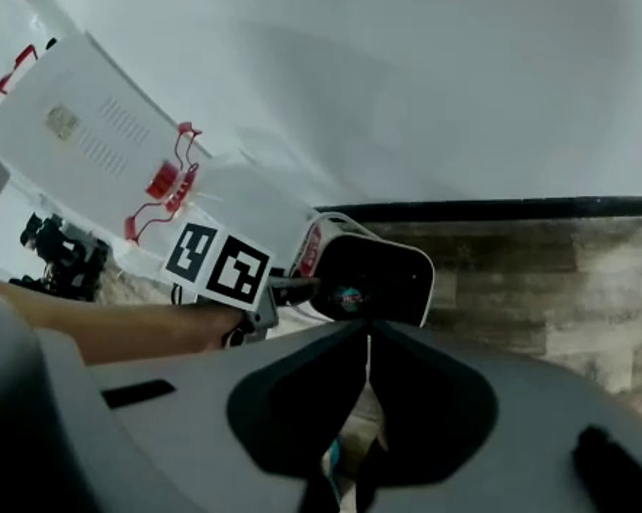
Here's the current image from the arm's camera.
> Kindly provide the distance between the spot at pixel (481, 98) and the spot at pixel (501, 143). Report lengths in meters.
0.101
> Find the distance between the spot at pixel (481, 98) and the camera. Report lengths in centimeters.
20.1
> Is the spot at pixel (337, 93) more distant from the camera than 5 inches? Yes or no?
yes
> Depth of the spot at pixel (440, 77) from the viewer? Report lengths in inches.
7.8
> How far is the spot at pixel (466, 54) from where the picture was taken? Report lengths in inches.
6.1
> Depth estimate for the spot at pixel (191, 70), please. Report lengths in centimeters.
28.5
